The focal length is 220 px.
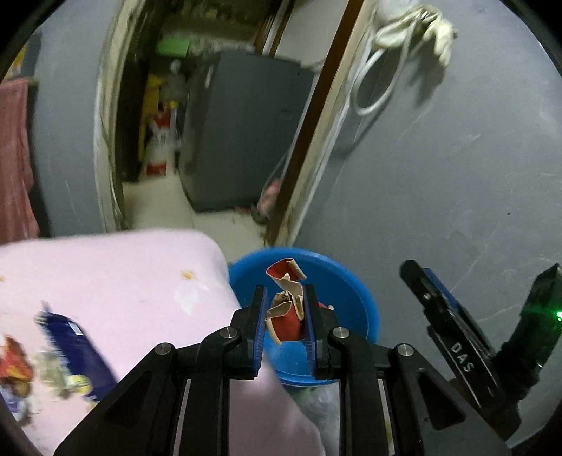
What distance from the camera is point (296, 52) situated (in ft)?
3.238

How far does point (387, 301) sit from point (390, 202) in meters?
0.348

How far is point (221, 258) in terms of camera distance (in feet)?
0.855

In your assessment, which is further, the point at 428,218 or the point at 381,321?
the point at 381,321

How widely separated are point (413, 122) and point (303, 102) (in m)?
0.630

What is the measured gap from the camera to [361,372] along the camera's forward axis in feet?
0.178

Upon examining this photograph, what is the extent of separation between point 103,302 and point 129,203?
1146 mm

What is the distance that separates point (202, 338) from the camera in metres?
0.157

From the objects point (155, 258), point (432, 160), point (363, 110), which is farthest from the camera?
point (363, 110)

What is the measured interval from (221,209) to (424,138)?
3.377 feet

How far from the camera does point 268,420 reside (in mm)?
117

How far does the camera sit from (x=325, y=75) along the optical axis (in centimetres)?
62.3

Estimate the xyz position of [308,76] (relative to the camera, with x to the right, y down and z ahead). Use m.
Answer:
(0.135, -0.808, 0.869)

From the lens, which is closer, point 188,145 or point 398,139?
point 398,139

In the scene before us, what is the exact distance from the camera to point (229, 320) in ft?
0.597

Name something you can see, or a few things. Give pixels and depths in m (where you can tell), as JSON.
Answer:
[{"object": "hose", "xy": [404, 51]}, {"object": "pink table", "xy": [123, 280], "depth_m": 0.171}, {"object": "grey fridge", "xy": [245, 141], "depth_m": 0.948}, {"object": "grey wall", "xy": [438, 175], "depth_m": 0.492}, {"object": "blue bucket", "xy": [351, 280], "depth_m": 0.402}, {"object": "dark blue wrapper", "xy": [70, 333]}]

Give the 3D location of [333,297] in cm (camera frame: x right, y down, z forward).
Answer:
(10.7, 12.8, 42.7)

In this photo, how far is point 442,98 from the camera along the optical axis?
41.2 cm
